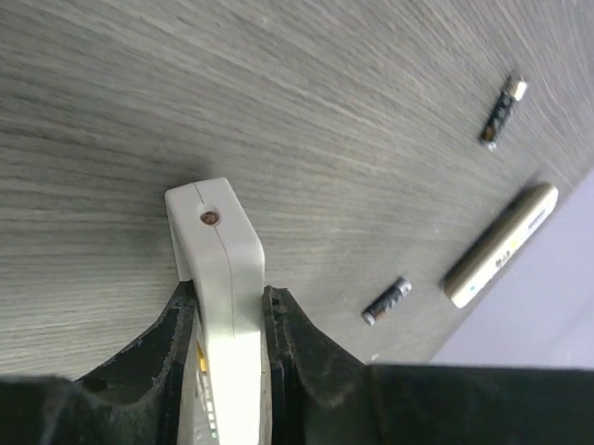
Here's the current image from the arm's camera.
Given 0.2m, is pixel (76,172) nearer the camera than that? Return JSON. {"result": true}
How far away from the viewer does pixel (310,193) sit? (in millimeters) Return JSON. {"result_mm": 197}
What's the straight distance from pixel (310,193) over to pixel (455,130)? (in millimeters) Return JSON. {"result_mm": 107}
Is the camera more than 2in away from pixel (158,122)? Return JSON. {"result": true}
